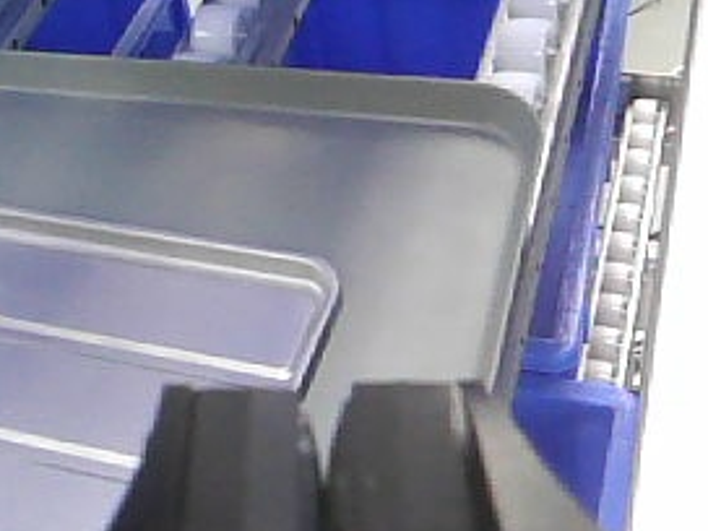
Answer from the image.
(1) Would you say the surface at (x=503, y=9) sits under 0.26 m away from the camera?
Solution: No
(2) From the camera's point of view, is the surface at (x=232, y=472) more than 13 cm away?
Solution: No
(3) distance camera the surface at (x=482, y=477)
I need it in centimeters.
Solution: Around 10.2 cm
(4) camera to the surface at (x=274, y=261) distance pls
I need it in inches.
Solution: Around 18.8 in
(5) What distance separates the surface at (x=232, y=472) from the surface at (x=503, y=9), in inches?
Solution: Around 20.0 in
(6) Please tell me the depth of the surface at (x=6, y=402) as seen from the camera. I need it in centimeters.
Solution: Around 43.9 cm
